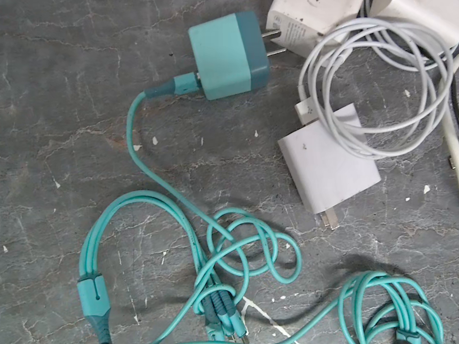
the teal plug how wide
A) 4.5 centimetres B) 2.5 centimetres
A
Depth of the teal plug from the viewer?
A) 17.9 centimetres B) 30.3 centimetres C) 10.6 centimetres
A
